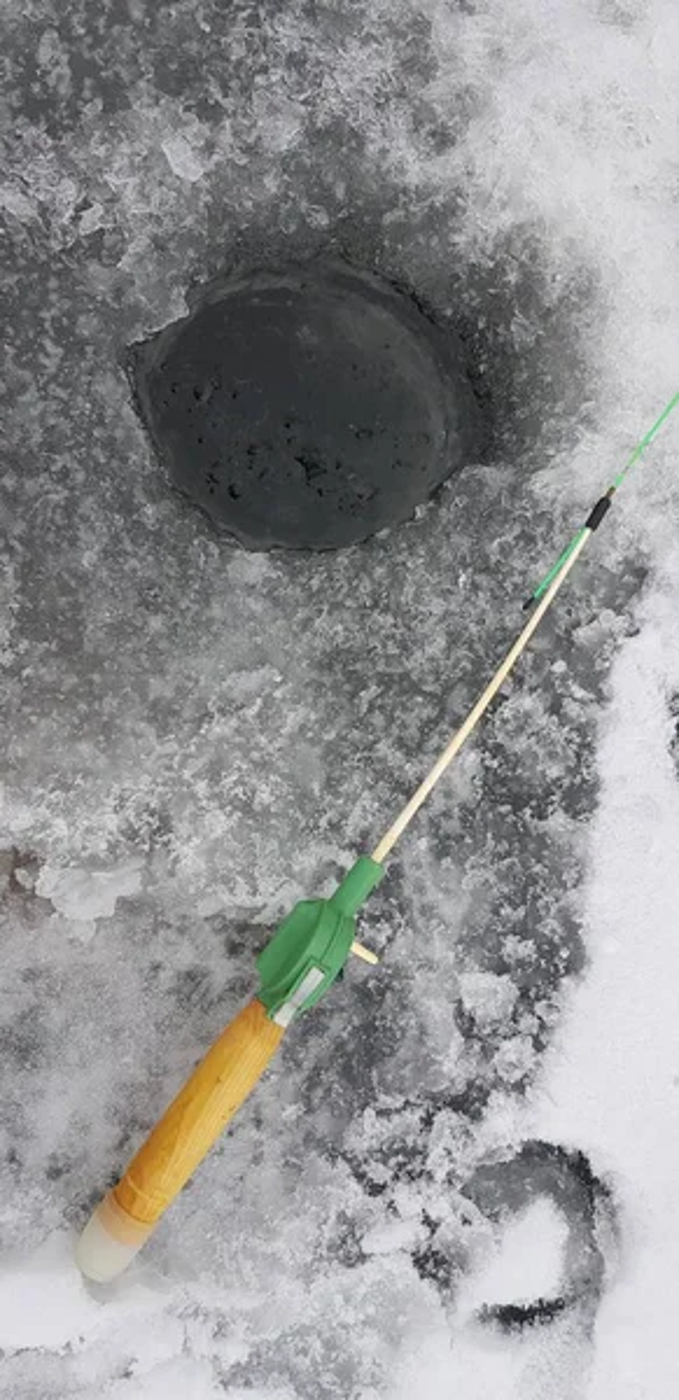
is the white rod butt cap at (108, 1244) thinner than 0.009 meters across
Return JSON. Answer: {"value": false}
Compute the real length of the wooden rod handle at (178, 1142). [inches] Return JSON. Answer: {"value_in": 4.7}
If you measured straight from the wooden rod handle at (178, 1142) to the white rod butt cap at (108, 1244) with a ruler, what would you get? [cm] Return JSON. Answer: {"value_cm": 5.5}
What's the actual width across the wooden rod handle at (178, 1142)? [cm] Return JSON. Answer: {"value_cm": 2.2}
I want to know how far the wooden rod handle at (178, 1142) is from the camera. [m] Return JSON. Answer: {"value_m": 0.730}
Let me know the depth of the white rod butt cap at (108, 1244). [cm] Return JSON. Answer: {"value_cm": 74.7}
